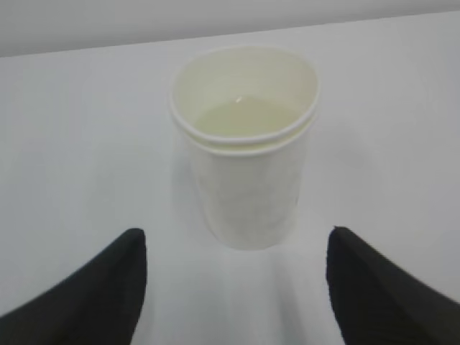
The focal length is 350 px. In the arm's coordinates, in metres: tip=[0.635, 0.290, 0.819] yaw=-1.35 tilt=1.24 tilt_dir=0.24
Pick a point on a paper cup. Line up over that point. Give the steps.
Paper cup: pixel (244, 159)
Going straight down, the gripper lands at: (241, 341)
Gap right in the image ≈ 0.003 m
Gap up in the image ≈ 0.036 m
Image right, in the arm's axes = (cos(yaw), sin(yaw)) = (cos(-1.35), sin(-1.35)) = (0.219, -0.976)
Image up, in the arm's axes = (-sin(yaw), cos(yaw)) = (0.976, 0.219)
Move = gap right × image right + gap up × image up = 0.003 × (0.219, -0.976) + 0.036 × (0.976, 0.219) = (0.036, 0.005) m
New position = tip + move = (0.635, 0.290) + (0.036, 0.005) = (0.671, 0.295) m
Distance to move = √(0.036² + 0.005²) = 0.036 m
Already lined up (within 0.02 m)? 0.036 ≥ 0.02, so no
